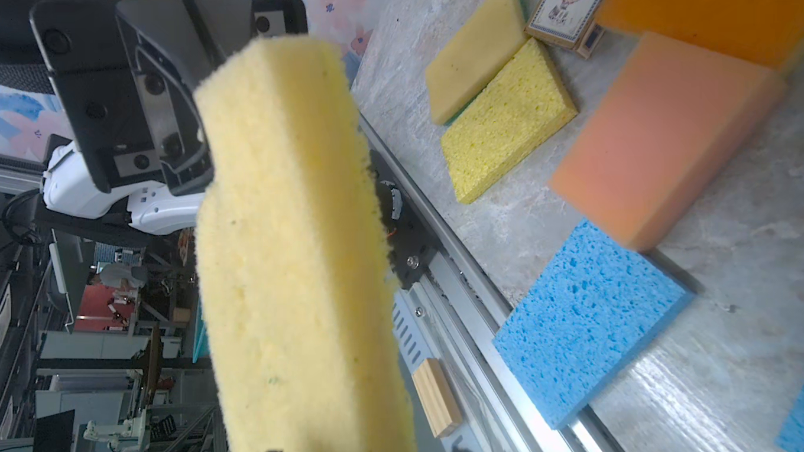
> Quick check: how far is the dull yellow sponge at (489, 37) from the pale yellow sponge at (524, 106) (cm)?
8.3 centimeters
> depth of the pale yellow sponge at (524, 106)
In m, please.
0.322 meters
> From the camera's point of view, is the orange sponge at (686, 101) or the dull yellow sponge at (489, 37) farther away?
The dull yellow sponge
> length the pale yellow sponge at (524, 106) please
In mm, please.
119 millimeters
